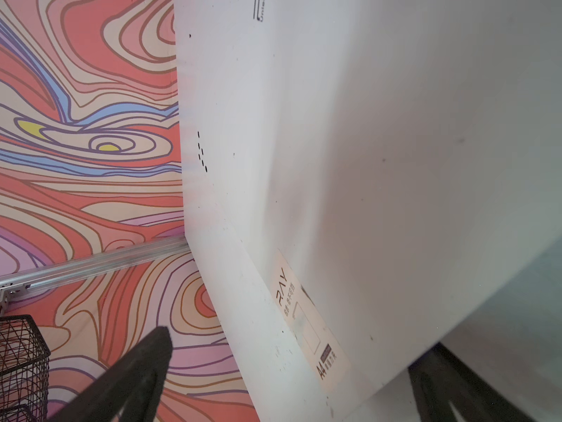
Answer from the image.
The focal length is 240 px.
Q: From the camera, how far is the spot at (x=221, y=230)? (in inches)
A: 14.4 inches.
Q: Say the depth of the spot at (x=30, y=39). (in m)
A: Its depth is about 0.349 metres.
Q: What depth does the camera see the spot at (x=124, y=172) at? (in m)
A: It's about 0.515 metres away.
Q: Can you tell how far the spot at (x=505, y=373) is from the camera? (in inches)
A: Depth: 3.7 inches.
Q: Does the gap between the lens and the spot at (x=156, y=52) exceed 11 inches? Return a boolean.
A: True
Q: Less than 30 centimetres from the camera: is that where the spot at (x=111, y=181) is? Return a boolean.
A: False
